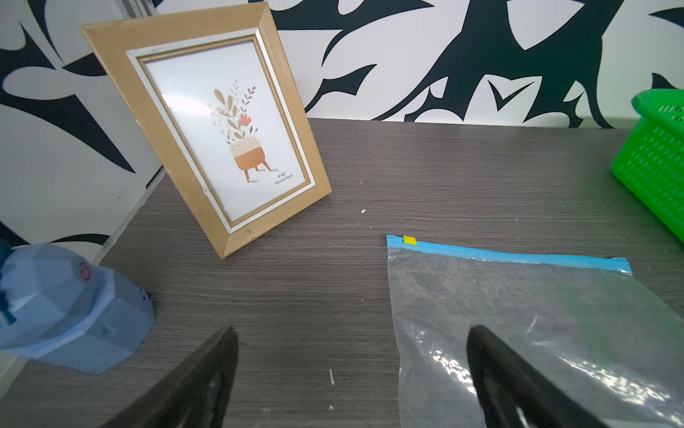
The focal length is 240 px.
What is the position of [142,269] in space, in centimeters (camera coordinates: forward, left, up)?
(23.2, 20.0, -5.8)

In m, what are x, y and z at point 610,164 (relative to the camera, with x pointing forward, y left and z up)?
(0.369, -0.406, 0.059)

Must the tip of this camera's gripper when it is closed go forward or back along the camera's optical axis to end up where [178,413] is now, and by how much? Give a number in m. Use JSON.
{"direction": "back", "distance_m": 0.030}

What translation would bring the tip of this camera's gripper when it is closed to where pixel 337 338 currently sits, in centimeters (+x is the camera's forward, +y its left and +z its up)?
(10.2, 0.9, -5.2)

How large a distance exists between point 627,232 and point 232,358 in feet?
1.384

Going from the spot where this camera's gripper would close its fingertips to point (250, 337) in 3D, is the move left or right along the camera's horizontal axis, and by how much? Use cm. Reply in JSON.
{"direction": "left", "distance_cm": 8.0}

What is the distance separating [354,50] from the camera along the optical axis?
0.382m

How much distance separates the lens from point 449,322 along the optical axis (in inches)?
8.22

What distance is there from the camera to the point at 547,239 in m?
0.271

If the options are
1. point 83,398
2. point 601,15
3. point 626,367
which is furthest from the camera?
point 601,15

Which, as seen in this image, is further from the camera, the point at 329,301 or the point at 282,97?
the point at 282,97

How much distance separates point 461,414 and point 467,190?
9.23 inches

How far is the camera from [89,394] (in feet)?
0.558

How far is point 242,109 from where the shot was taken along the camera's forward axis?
23.0 cm

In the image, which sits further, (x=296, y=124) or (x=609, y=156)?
(x=609, y=156)

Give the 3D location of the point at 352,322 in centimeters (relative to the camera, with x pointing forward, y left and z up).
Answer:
(20.6, -0.3, -9.4)

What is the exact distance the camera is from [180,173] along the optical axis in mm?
208

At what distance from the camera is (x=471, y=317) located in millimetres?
212

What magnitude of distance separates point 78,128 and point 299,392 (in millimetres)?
385

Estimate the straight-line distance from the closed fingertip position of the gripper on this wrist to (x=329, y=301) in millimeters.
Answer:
127

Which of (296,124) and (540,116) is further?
(540,116)

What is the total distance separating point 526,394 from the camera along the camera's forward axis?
0.065m

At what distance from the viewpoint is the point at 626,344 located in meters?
0.202

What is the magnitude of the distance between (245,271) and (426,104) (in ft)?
1.298

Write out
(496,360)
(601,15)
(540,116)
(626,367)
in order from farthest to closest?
(540,116)
(601,15)
(626,367)
(496,360)

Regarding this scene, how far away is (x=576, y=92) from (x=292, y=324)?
57.3 cm

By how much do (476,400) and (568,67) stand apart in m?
0.494
